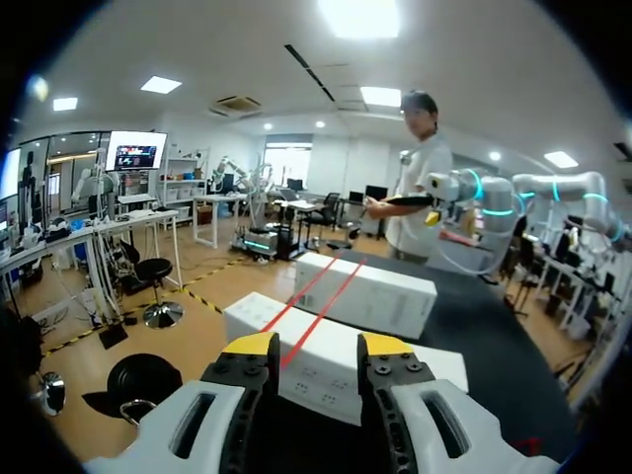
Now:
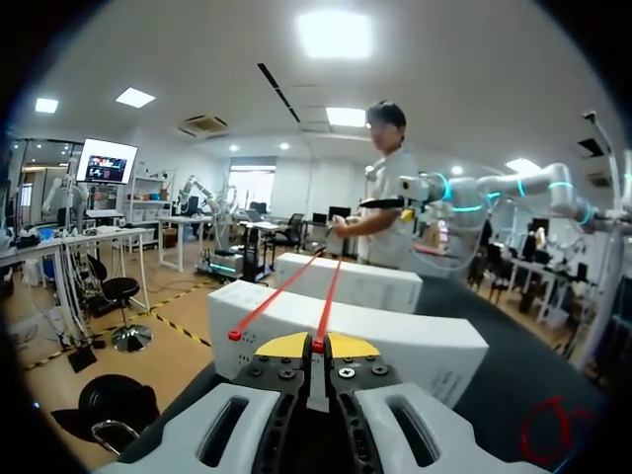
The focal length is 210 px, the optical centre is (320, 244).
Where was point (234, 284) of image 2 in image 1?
[248, 298]
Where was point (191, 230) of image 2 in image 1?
[226, 207]
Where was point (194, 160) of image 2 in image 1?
[228, 138]
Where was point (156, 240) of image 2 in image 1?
[191, 217]
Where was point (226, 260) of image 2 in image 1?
[261, 237]
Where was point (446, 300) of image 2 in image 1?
[466, 304]
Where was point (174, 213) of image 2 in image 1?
[209, 191]
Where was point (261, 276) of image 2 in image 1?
[295, 253]
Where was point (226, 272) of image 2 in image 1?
[260, 249]
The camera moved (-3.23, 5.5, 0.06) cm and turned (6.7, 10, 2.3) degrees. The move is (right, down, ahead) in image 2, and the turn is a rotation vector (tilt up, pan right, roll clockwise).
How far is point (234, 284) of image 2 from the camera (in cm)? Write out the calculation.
In image 1: (248, 298)
Lens distortion: too large to triangulate
Depth ≈ 22.2 cm
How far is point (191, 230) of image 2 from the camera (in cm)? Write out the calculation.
In image 1: (226, 207)
Lens distortion: too large to triangulate
Depth ≈ 459.8 cm
